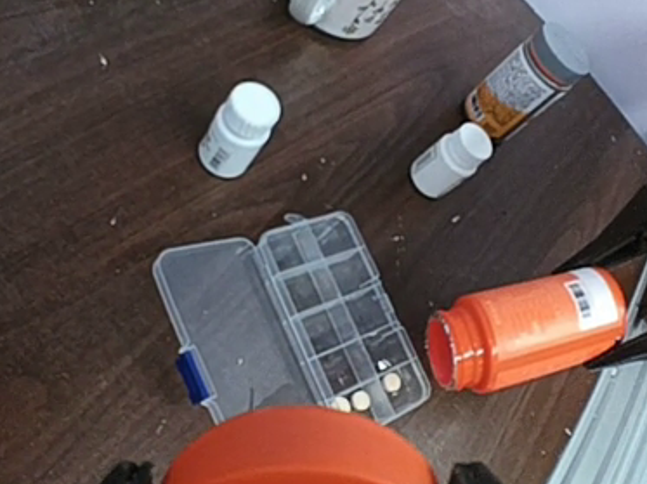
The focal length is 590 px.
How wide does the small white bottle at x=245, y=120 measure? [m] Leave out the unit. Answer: 0.031
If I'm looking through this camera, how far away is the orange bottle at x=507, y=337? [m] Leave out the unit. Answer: 0.269
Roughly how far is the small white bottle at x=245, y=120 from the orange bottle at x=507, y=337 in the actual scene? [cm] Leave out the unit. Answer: 17.6
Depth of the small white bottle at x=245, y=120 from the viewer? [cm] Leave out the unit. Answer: 31.2
